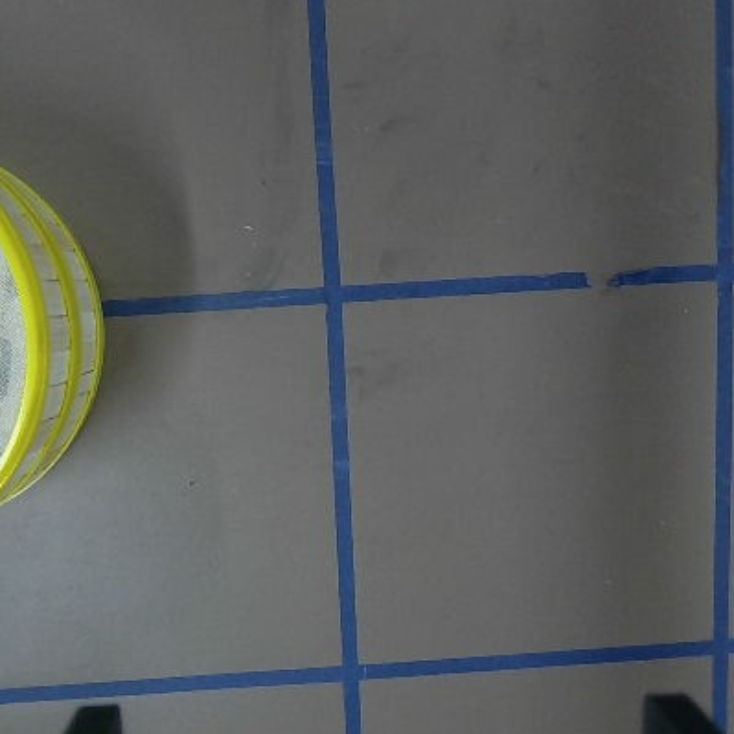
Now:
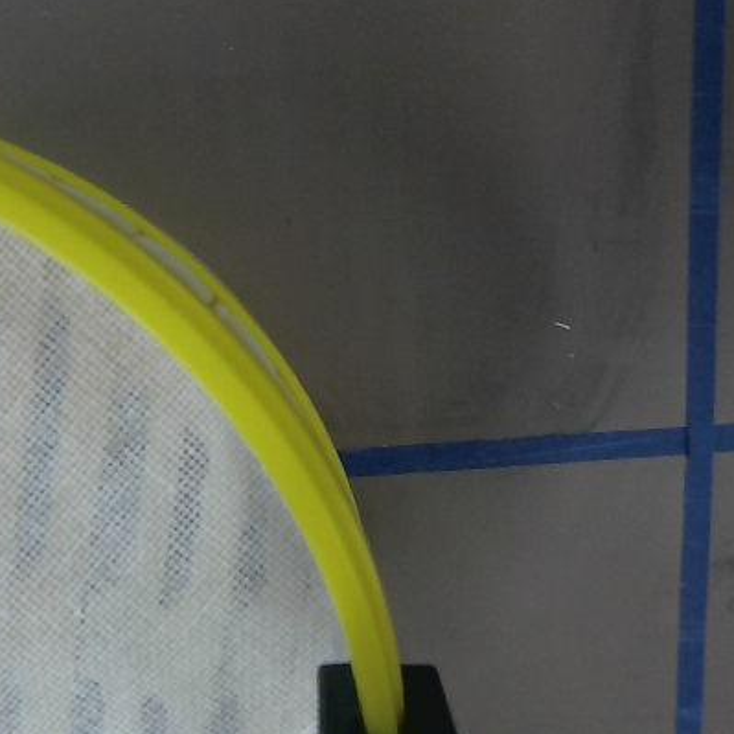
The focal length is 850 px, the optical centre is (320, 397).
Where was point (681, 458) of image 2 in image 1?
[323, 306]
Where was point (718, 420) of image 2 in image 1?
[343, 283]
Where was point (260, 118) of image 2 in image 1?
[72, 112]
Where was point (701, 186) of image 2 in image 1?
[322, 148]
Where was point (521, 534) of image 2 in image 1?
[232, 351]
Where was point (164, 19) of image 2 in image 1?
[19, 59]
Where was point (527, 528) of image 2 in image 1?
[235, 347]
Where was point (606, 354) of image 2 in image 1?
[274, 244]
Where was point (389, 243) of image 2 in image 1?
[146, 180]
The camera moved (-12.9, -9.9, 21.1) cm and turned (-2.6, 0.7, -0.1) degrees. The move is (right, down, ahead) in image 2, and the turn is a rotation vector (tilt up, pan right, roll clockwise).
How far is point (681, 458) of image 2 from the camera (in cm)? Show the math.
Match in image 1: (323, 306)
Lens distortion: small
Corrected for the turn = (323, 306) rotated by (2.6, -0.7, 0.1) degrees = (313, 267)
Shift in x = 313 - 681 = -368 px
Pixels from centre = 313 - 320 = -7 px
Depth = (focal length × move right - pixels from centre × move ahead) / shift = (850 × (-12.9) - (-7) × 21.1) / (-368) = (-10965 - (-147.7)) / (-368) = -10817.3 / (-368) = 29.4 cm
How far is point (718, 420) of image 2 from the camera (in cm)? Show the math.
Match in image 1: (343, 283)
Lens distortion: small
Corrected for the turn = (343, 283) rotated by (2.6, -0.7, 0.1) degrees = (333, 244)
Shift in x = 333 - 718 = -385 px
Pixels from centre = 333 - 320 = 13 px
Depth = (focal length × move right - pixels from centre × move ahead) / shift = (850 × (-12.9) - 13 × 21.1) / (-385) = (-10965 - 274.3) / (-385) = -11239.3 / (-385) = 29.2 cm
